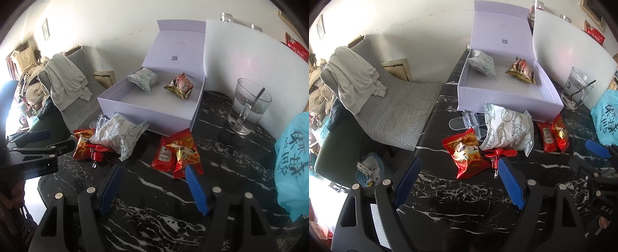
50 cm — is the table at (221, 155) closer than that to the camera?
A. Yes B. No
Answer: A.
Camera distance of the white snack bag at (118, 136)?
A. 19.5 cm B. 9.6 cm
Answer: A.
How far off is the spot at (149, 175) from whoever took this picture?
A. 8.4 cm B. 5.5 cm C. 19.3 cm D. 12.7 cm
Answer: C.
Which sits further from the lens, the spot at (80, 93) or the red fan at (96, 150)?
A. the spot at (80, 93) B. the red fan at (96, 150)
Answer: A.
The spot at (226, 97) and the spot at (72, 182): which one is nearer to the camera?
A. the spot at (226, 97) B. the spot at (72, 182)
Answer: B.
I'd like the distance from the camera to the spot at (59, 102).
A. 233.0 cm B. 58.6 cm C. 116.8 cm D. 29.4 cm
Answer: B.
